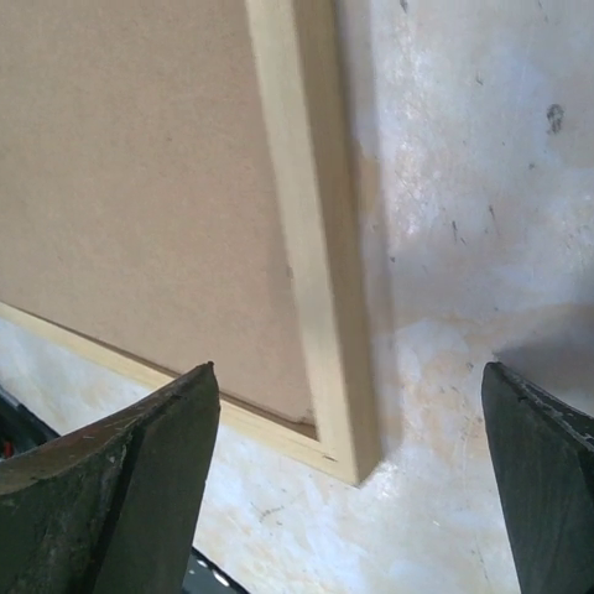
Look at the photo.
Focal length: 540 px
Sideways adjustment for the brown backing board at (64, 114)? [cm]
11.9 cm left
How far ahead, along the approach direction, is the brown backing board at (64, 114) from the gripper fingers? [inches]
4.6 in
